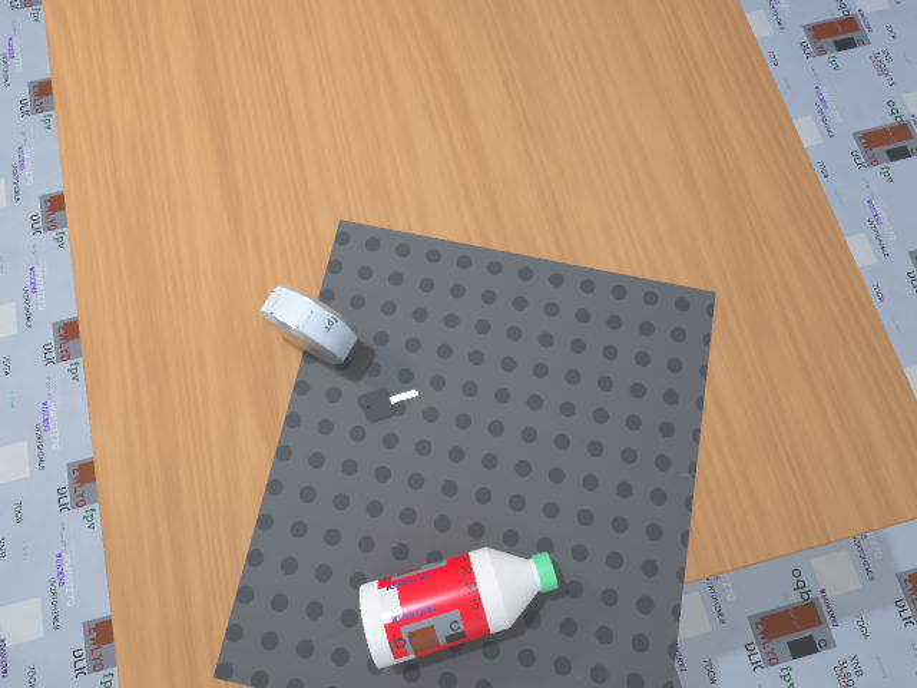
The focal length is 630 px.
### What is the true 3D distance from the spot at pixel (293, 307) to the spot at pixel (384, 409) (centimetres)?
13

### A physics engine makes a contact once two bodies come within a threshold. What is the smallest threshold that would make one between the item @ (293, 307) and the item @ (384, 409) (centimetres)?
4

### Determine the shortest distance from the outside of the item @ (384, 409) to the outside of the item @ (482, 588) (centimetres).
14

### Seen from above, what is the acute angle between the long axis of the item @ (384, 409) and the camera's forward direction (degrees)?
72

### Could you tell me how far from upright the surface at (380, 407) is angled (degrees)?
90

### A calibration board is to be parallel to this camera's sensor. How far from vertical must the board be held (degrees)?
75

